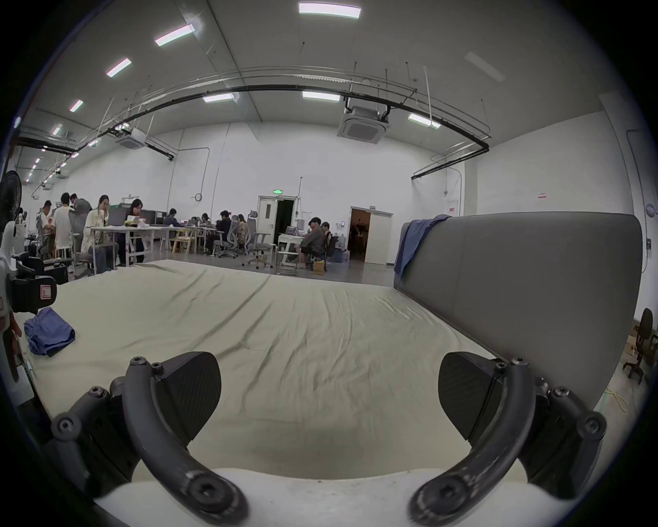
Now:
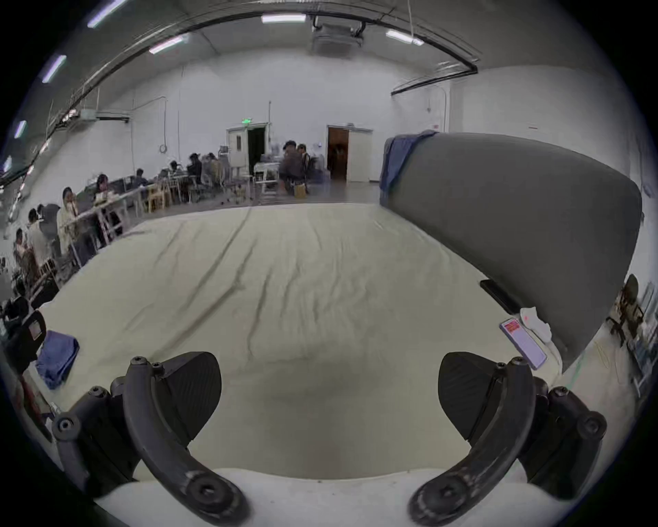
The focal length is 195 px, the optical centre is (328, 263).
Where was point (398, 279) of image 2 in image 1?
[402, 360]
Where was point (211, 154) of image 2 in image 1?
[241, 216]
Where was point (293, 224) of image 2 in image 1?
[307, 298]
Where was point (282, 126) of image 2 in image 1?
[310, 202]
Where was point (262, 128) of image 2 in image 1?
[292, 201]
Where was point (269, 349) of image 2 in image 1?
[262, 408]
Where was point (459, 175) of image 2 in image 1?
[468, 258]
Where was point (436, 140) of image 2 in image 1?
[449, 224]
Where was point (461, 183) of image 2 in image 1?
[470, 266]
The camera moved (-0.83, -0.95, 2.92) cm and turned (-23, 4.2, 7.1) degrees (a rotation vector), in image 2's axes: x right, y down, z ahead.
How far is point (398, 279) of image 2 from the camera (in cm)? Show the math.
Same point in image 1: (402, 360)
Lens distortion: too large to triangulate
Depth ≈ 54.4 cm
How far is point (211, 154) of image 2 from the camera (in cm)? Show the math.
Same point in image 1: (241, 216)
Lens distortion: too large to triangulate
Depth ≈ 416.7 cm
